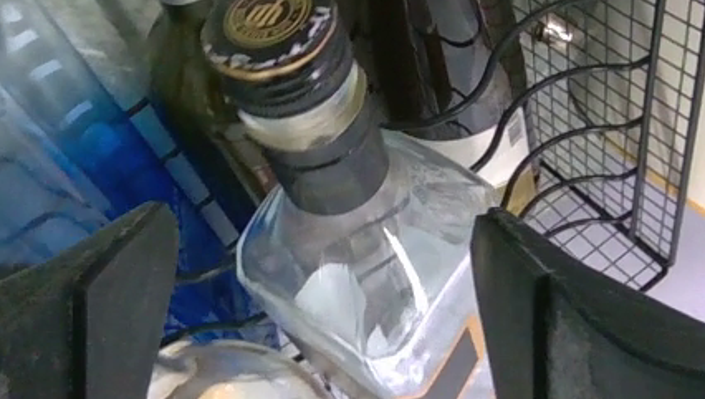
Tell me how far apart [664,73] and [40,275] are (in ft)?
0.86

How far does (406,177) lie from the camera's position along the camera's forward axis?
19.6 centimetres

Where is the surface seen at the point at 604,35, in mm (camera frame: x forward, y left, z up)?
(381, -136, 89)

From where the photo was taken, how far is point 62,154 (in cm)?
22.2

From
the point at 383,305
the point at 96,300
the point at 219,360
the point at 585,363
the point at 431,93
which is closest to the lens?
the point at 585,363

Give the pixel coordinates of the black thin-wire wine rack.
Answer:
[629,65]

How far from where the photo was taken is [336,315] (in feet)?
0.66

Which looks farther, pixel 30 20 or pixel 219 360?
pixel 219 360

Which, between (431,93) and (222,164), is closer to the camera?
(222,164)

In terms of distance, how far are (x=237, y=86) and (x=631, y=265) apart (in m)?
0.32

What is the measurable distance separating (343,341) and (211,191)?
0.14 m

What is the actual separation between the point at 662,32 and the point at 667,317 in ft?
0.72

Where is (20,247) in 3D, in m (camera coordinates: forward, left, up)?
(0.243, 0.112, -0.016)

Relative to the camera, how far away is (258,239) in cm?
21.5

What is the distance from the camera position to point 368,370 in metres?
0.20

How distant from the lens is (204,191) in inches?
12.82

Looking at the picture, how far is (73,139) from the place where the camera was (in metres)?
0.27

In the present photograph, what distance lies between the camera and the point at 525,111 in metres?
0.35
